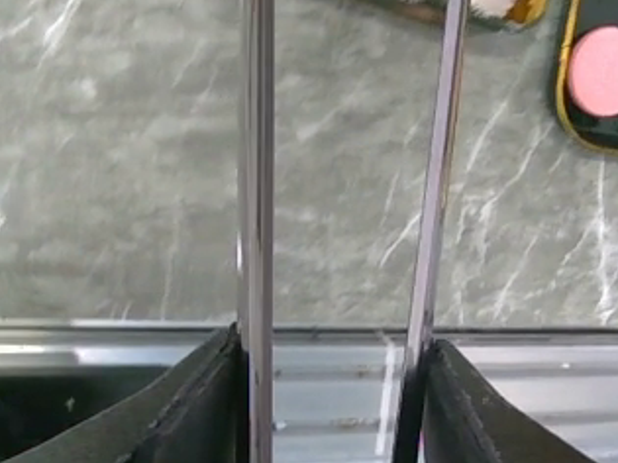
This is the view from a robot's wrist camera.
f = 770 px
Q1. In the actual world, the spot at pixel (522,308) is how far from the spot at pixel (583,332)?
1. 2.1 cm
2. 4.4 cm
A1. 2. 4.4 cm

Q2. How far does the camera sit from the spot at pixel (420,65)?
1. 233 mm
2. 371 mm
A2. 2. 371 mm

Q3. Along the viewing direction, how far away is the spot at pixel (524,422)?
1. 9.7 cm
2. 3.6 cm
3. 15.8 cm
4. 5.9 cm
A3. 1. 9.7 cm

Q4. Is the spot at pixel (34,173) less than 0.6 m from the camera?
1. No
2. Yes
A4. 2. Yes

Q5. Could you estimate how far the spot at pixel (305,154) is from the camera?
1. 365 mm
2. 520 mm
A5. 1. 365 mm

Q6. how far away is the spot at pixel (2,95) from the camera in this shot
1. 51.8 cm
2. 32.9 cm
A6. 2. 32.9 cm

